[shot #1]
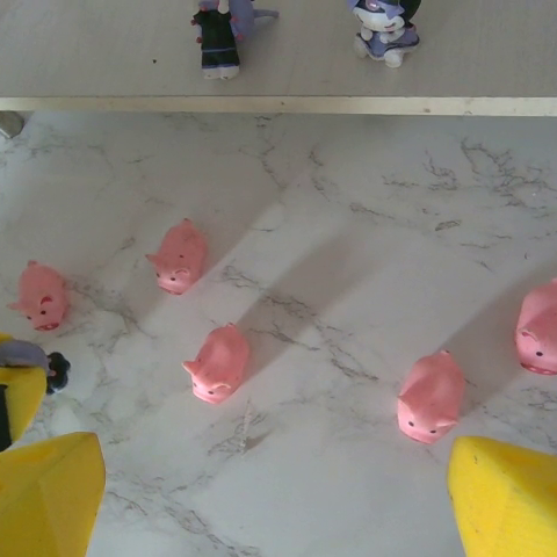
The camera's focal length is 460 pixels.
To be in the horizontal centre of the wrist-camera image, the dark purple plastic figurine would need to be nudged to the left.
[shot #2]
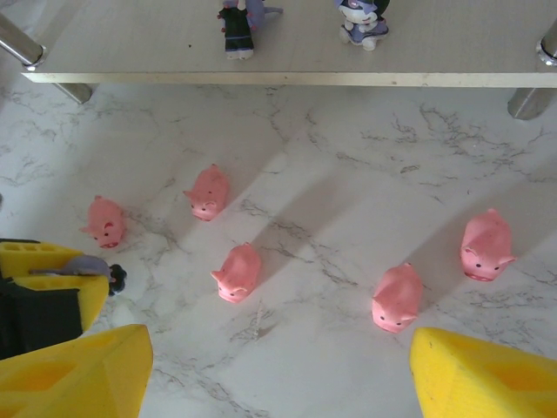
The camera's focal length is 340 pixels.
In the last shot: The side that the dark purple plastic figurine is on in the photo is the right.
